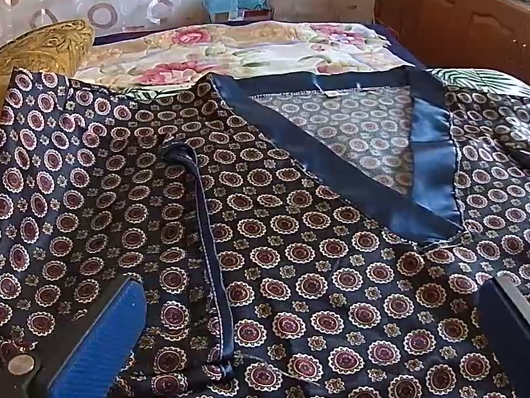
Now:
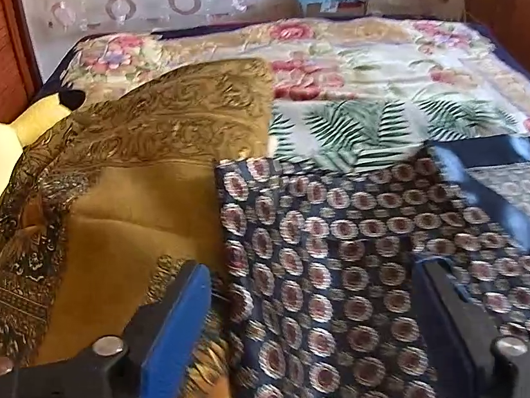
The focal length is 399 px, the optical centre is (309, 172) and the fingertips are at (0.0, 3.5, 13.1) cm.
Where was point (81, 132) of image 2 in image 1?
out of view
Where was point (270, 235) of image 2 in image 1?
[44, 118]
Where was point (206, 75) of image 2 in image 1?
[40, 32]
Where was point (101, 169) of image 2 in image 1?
out of view
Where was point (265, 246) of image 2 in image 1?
[37, 123]
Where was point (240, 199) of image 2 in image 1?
[23, 89]
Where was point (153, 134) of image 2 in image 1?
out of view
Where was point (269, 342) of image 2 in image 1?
[14, 169]
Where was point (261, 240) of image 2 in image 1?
[35, 118]
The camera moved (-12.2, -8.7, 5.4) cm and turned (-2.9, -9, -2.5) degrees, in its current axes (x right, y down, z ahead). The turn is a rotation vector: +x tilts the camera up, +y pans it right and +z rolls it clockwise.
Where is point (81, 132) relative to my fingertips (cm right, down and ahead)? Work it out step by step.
Match in image 1: out of view, so can't triangulate
Depth by eye ~ 24.8 cm
Right of the camera ~ -16.1 cm
Down from the camera ~ -2.8 cm
Offset = (right, down, depth) - fingertips = (-16.1, -2.8, 24.8) - (0.0, 3.5, 13.1) = (-16.1, -6.3, 11.7) cm
Between the fingers? no
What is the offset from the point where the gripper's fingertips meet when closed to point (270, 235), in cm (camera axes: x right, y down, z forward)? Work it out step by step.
Match in image 1: (44, 118)
Lens distortion: too large to triangulate
Depth by eye ~ 19.7 cm
Right of the camera = (x - centre x) * depth / focal length = (270 - 309) * 19.7 / 399 = -1.9 cm
Down from the camera = (y - centre y) * depth / focal length = (235 - 172) * 19.7 / 399 = 3.1 cm
Offset = (right, down, depth) - fingertips = (-1.9, 3.1, 19.7) - (0.0, 3.5, 13.1) = (-1.9, -0.4, 6.6) cm
Between the fingers? no
